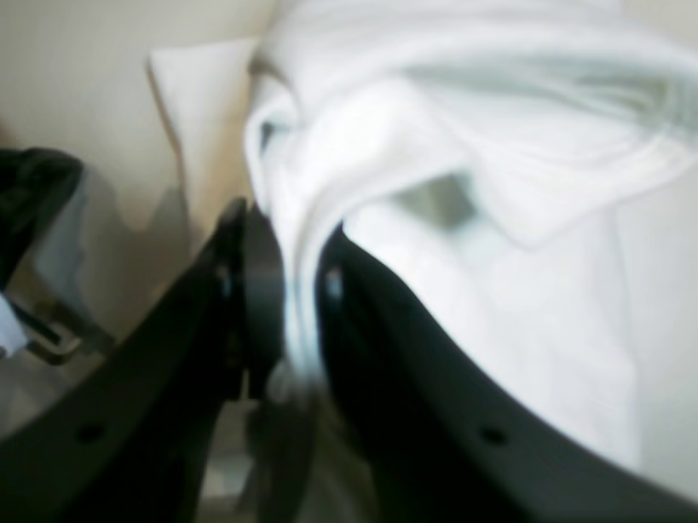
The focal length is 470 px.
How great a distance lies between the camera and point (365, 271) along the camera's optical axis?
0.306 ft

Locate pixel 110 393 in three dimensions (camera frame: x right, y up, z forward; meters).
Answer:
(-0.033, -0.018, 0.061)

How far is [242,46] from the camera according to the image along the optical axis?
9.84 inches

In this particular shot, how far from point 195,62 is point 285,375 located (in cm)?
21.7

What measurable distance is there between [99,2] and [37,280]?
0.549 feet

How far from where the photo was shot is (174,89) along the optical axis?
252 millimetres

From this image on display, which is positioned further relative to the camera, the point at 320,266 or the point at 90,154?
the point at 90,154

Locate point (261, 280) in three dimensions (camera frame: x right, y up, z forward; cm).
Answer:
(-1.8, -0.4, 9.1)

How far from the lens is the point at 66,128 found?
0.26 meters

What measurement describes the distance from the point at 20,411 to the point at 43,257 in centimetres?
10.0

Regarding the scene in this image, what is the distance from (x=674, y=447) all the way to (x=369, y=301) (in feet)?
0.78

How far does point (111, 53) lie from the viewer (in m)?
0.26

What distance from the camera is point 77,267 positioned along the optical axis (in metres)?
0.26

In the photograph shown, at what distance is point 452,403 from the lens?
0.210 ft

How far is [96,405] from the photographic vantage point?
0.06m

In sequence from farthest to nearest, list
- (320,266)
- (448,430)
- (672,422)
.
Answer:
1. (672,422)
2. (320,266)
3. (448,430)

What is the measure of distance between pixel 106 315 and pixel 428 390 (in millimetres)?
249

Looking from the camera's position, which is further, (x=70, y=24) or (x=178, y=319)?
(x=70, y=24)

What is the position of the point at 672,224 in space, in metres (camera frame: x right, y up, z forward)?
(0.153, 0.018, 0.243)

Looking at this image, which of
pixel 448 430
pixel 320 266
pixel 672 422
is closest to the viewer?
pixel 448 430

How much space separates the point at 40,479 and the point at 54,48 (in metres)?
0.30

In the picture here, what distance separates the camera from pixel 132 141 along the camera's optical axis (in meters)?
0.26
